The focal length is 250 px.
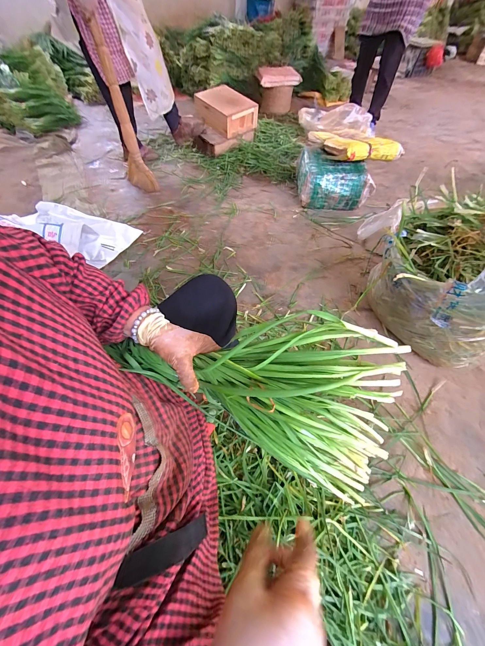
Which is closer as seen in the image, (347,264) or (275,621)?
(275,621)

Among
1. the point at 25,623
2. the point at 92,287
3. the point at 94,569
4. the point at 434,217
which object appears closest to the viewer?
the point at 25,623

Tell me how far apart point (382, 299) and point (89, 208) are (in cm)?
152.8

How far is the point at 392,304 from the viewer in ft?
2.741

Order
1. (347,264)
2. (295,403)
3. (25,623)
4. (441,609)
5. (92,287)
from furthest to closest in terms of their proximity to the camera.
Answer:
(347,264) → (441,609) → (92,287) → (295,403) → (25,623)

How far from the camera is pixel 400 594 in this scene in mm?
588

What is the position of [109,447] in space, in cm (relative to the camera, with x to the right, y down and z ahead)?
(-11.6, 10.9, 22.0)

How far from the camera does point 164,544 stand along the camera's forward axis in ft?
0.994

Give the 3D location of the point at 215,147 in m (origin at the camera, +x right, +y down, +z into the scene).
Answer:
(-0.181, -1.183, 1.696)

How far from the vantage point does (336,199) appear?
1.423m

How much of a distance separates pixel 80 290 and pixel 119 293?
5.0 cm

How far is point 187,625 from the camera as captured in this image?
1.011ft

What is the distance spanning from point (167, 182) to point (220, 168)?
357mm

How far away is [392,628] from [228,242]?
1.366 meters

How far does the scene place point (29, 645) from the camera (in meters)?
0.147

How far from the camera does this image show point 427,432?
2.664 feet

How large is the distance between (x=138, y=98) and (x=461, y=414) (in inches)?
106.27

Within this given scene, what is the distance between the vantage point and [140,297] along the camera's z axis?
1.267 ft

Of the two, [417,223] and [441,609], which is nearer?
[441,609]

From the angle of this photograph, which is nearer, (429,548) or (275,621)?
(275,621)

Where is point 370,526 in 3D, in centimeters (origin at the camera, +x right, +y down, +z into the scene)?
(33.1, 52.9, 65.3)

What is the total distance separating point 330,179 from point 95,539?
160.1cm

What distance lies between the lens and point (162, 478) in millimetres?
323
